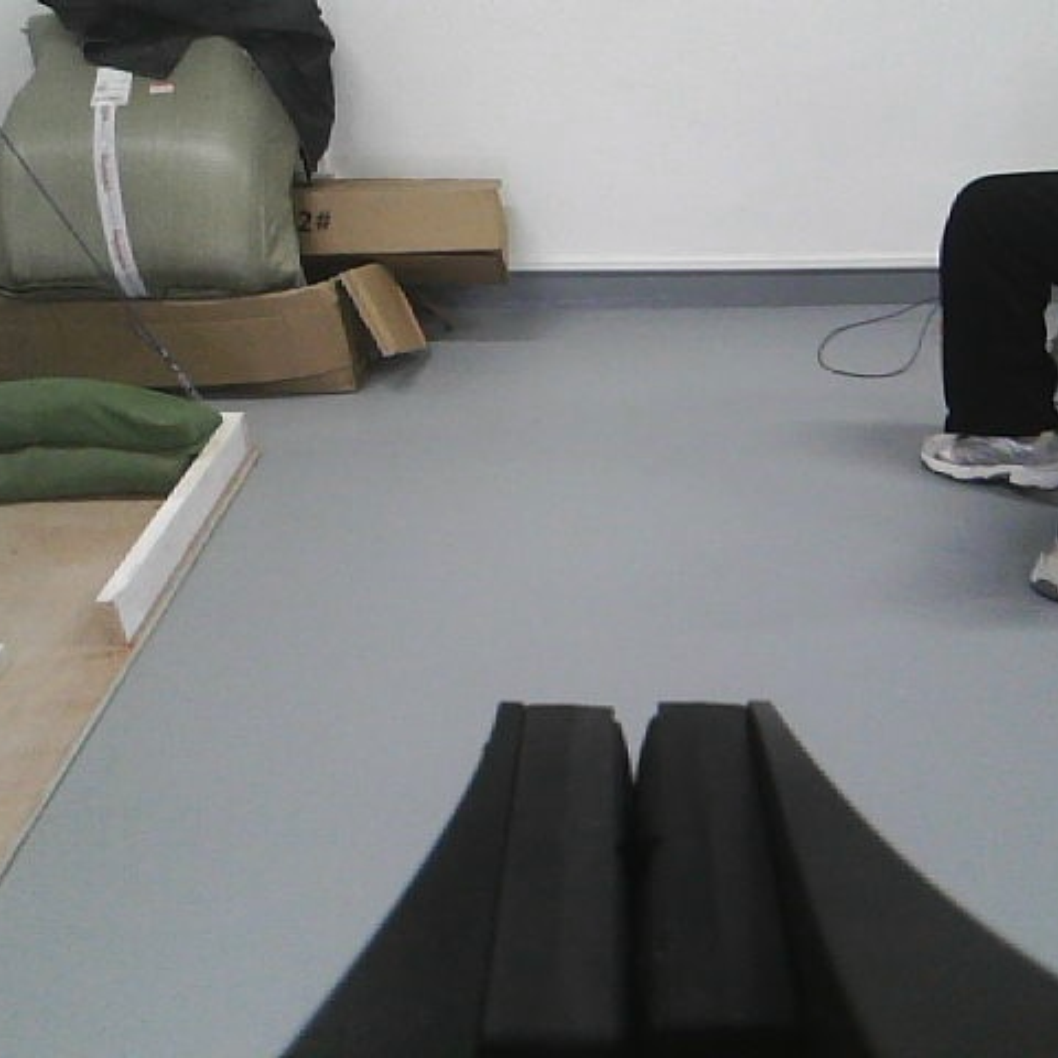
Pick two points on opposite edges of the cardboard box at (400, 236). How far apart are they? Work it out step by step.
Actual span: about 23.8 cm
Endpoints: (400, 179), (400, 281)
Span in the image = 281 - 179 = 102 px
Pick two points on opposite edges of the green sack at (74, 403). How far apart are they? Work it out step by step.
Actual span: about 12.2 cm
Endpoints: (74, 445), (75, 379)
Span in the image = sqrt((75 - 74)^2 + (445 - 379)^2) = 66 px
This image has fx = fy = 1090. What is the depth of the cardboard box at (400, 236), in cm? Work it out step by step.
Distance from the camera = focal length * actual span / span in the image = 1090 * 23.8 / 102 = 254.3 cm
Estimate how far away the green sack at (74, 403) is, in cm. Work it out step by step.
Distance from the camera = focal length * actual span / span in the image = 1090 * 12.2 / 66 = 201.5 cm
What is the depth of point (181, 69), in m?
2.340
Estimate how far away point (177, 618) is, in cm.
170.9
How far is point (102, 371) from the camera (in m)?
2.411
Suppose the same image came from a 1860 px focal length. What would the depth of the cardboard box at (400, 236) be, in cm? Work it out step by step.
Distance from the camera = focal length * actual span / span in the image = 1860 * 23.8 / 102 = 434.0 cm
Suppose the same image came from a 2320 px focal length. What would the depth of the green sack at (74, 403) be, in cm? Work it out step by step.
Distance from the camera = focal length * actual span / span in the image = 2320 * 12.2 / 66 = 428.8 cm
